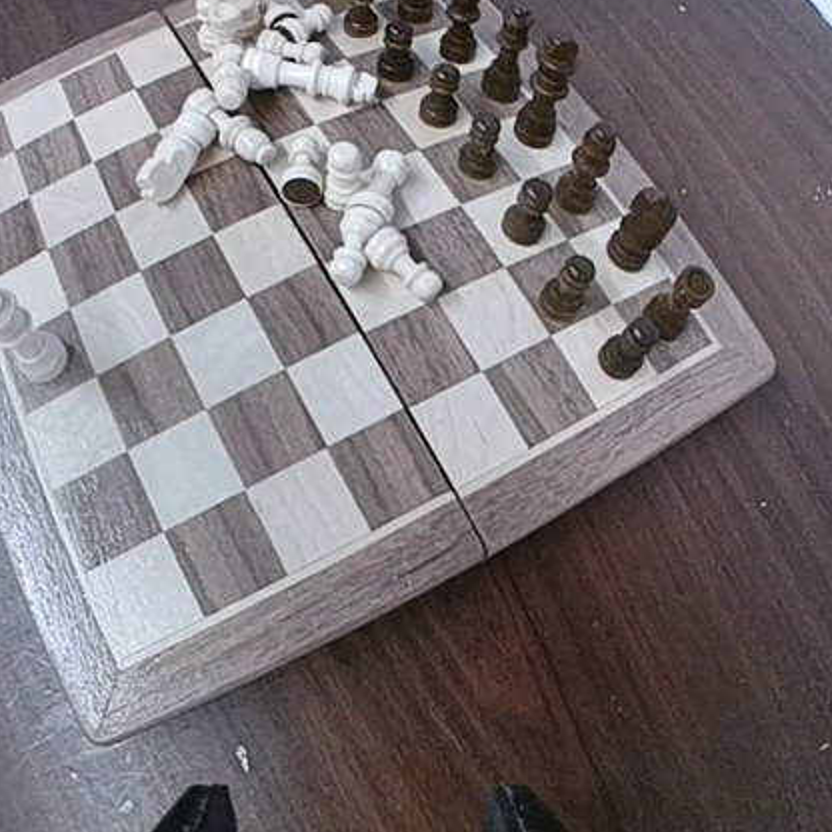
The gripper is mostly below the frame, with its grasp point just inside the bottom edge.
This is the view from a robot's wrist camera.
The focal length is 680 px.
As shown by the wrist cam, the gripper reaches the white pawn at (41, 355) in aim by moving up.
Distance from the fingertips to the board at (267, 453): 14.0 cm.
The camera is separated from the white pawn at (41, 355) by 21.3 cm.
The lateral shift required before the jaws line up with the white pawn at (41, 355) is 10.5 cm to the left.
